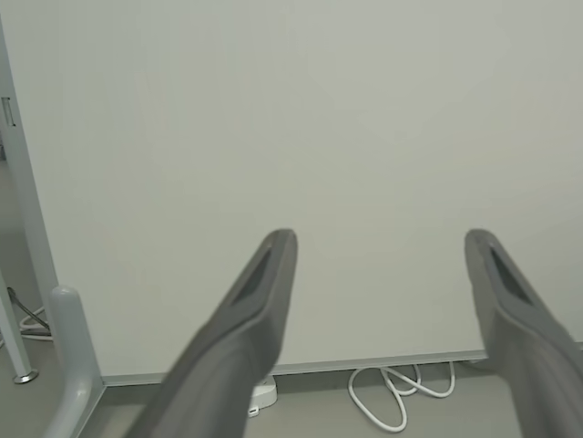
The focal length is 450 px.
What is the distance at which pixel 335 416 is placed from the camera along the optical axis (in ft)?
2.488

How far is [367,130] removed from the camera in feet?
1.998

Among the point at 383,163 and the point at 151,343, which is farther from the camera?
the point at 151,343

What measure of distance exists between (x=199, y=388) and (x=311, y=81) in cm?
55.7

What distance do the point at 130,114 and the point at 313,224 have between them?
0.909 ft

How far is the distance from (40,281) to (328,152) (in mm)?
455

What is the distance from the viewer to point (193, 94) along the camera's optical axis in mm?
605

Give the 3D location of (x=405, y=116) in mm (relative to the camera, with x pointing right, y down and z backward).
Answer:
(156, -142, -597)

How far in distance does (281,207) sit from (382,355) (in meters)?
0.318

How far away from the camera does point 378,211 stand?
65.4 centimetres

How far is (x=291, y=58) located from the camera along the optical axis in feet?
1.902

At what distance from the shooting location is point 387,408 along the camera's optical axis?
2.482 ft

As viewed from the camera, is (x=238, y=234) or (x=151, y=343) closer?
(x=238, y=234)

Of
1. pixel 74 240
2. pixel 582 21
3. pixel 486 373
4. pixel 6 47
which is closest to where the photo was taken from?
pixel 582 21

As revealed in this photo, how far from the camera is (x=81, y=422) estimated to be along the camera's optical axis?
723 millimetres

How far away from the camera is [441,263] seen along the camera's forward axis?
684 mm

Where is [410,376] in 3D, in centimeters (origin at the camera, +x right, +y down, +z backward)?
(22.0, 29.5, -81.5)

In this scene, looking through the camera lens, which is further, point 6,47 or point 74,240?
point 74,240

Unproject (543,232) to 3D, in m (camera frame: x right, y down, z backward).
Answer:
(0.402, 0.022, -0.655)

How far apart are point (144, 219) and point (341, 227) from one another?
273mm

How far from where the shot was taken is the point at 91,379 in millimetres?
769

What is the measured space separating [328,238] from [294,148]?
0.145 metres

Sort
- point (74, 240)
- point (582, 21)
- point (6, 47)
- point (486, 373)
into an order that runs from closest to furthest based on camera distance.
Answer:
1. point (582, 21)
2. point (6, 47)
3. point (74, 240)
4. point (486, 373)
